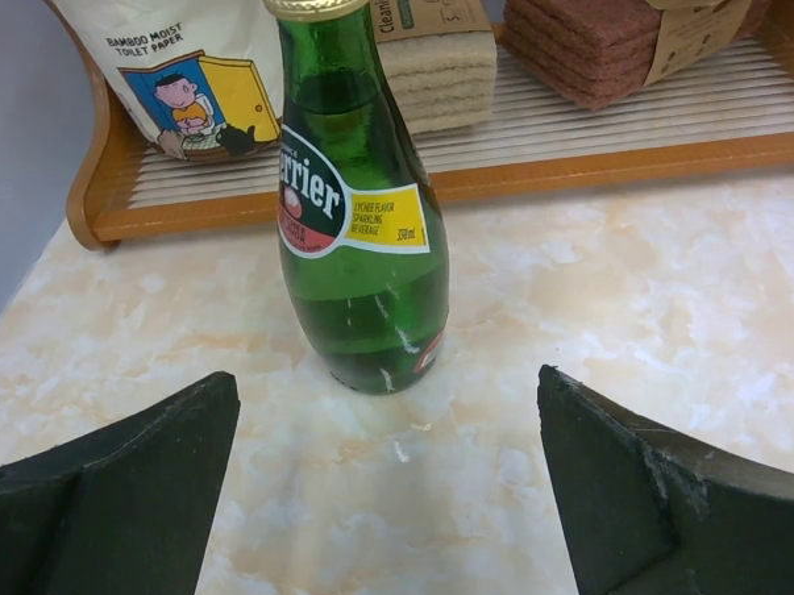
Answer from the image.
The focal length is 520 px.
Give the lateral move that would center the gripper on the green bottle at (361, 227). A rough figure will do.
Answer: Left: 8 mm
Project the fingertip-to-cardboard at (390, 26) vector onto the approach axis: how long is it? A rough figure will do.
Answer: Approximately 258 mm
What distance separates the green bottle at (361, 227) from the camera? A rough figure will do.
Answer: Approximately 164 mm
